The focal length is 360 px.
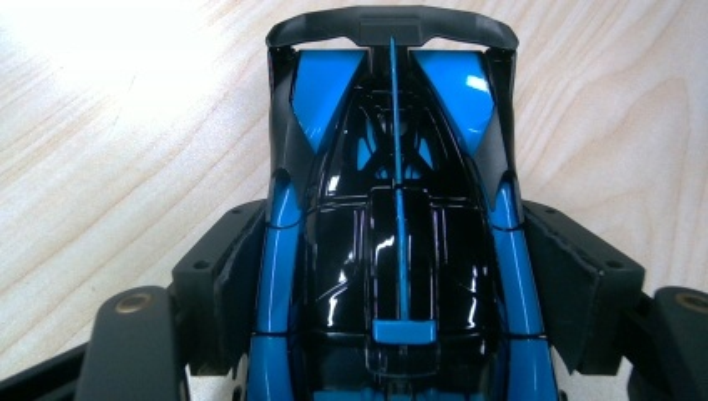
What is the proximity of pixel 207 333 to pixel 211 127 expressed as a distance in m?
0.084

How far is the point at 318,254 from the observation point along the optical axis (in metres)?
0.075

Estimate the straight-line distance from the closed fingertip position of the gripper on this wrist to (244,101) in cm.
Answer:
6.8

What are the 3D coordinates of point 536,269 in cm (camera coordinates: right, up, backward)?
(3.9, -1.5, -7.8)

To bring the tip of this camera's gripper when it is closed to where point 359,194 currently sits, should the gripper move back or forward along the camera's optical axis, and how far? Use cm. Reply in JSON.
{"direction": "back", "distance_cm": 3.5}

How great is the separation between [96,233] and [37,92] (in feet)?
0.217

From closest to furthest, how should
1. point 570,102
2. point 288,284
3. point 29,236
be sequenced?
point 288,284 < point 29,236 < point 570,102

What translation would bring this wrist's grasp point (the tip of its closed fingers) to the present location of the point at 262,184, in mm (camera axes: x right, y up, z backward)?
(-39, 13, -4)

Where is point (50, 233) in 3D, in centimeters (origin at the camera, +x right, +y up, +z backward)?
(-9.3, -1.0, -11.0)

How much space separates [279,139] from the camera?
0.086 metres

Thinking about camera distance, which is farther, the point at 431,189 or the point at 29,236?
the point at 29,236

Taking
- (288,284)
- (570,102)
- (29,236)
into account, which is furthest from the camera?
(570,102)

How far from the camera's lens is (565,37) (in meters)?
0.145

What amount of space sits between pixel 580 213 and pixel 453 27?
0.229ft

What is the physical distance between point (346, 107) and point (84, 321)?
0.304ft

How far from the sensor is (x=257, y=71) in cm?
13.7

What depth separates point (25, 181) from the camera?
0.117 metres

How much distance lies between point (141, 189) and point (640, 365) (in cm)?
13.2

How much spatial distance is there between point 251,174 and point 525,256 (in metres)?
0.084

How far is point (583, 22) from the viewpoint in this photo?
0.149m

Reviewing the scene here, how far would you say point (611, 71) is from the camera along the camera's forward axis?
138mm

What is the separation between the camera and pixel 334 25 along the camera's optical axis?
0.090 meters

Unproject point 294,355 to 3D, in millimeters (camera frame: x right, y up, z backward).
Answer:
(-12, -30, -71)

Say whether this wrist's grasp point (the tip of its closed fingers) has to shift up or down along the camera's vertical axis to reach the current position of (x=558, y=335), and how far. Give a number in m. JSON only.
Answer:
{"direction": "down", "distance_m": 0.019}

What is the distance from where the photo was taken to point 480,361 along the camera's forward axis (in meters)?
0.070

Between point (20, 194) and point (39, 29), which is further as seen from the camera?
point (39, 29)
